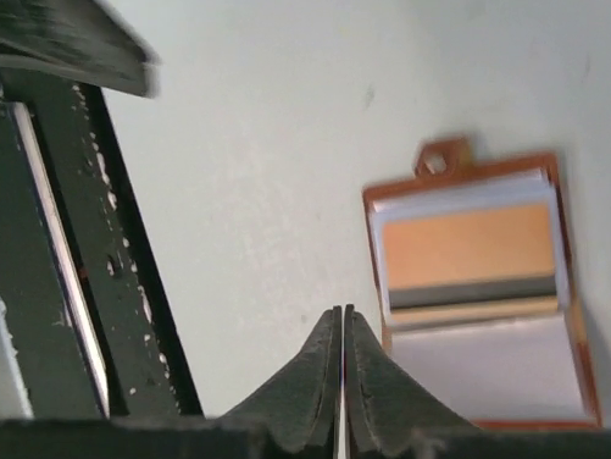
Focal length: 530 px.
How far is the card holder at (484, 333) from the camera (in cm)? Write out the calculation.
Physical span ≈ 9.9 cm
Edge pixels: (381, 306), (572, 273)
Span in the image = √((572 − 381)² + (306 − 273)²) = 194 px
Depth = focal length × physical span / span in the image = 530 × 9.9 / 194 = 27.0 cm
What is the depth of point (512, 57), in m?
0.274
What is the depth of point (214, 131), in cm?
32.8
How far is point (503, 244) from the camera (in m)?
0.267
